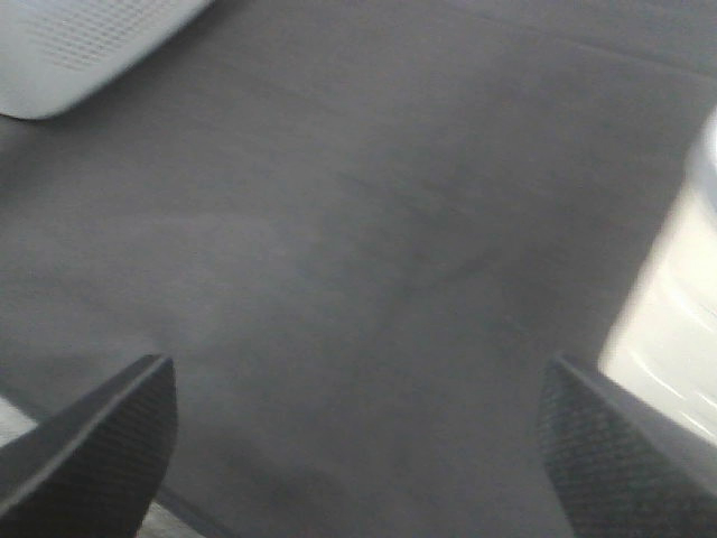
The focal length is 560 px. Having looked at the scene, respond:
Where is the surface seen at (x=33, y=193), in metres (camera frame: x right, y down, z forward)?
(-0.294, -0.051, 0.512)

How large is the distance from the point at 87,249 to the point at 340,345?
233 millimetres

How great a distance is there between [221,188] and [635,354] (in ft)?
1.175

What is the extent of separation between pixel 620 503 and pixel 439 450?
289 millimetres

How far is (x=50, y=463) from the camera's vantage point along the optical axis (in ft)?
0.247

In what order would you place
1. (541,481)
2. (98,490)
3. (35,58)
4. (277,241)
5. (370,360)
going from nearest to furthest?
(98,490) < (541,481) < (370,360) < (277,241) < (35,58)

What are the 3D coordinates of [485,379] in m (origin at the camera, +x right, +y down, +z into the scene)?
(0.089, 0.091, 0.393)

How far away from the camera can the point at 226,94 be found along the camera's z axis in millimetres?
592

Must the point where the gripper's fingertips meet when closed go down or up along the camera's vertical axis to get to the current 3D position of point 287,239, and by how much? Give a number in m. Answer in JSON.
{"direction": "up", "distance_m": 0.040}

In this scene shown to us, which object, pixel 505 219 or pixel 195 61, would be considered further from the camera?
pixel 195 61

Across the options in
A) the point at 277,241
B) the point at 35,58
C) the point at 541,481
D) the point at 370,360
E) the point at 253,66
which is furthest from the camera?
the point at 253,66

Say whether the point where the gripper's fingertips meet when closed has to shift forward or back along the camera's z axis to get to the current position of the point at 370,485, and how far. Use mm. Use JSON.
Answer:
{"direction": "forward", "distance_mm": 232}

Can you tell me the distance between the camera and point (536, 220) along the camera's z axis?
0.481 m

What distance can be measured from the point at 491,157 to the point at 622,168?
4.64 inches

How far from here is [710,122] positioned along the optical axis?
0.554 meters

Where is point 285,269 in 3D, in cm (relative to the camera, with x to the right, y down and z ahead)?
(-6.0, 1.6, 45.5)

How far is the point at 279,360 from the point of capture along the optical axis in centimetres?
40.6

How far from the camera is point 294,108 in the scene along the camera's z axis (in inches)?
22.73

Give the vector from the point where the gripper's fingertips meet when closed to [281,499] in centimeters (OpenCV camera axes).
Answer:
(-4.8, 12.3, 22.9)

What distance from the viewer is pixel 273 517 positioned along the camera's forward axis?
1.128 ft

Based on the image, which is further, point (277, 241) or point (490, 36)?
point (490, 36)

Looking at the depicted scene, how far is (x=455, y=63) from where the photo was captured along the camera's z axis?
618 millimetres

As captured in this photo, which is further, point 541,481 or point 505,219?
point 505,219

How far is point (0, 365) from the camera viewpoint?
410 mm

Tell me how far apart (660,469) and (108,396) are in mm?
86

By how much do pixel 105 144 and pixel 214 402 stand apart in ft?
0.988

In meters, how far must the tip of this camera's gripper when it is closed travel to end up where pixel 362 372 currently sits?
0.283
